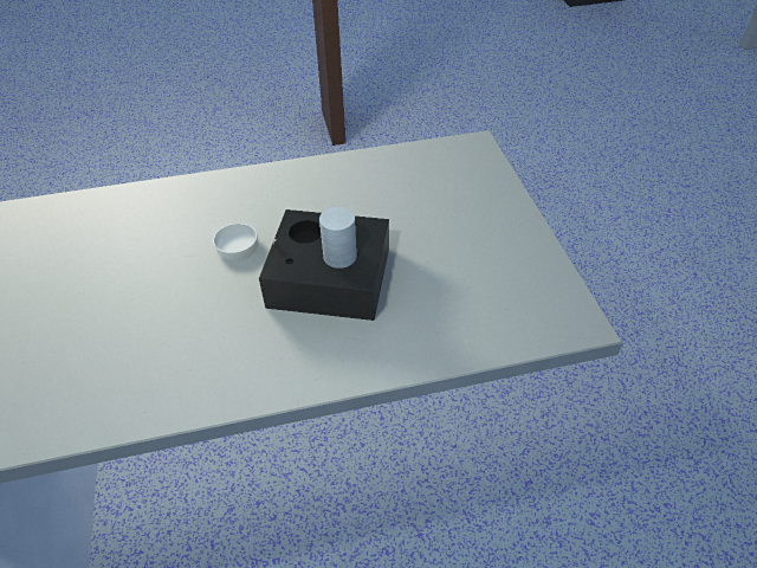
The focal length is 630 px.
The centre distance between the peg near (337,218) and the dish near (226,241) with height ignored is 19 centimetres.
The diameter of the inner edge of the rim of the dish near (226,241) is 6 centimetres.
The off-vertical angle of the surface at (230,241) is 89 degrees.
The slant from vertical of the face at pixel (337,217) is 90 degrees.
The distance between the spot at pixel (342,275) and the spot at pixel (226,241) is 23 centimetres.
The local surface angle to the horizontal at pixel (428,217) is 0 degrees.
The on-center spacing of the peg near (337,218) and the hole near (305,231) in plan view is 7 centimetres.
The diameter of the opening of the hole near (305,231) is 5 centimetres.
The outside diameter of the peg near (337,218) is 5 centimetres.
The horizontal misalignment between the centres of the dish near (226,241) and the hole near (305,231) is 12 centimetres.
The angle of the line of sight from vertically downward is 43 degrees.
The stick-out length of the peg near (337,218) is 7 centimetres.
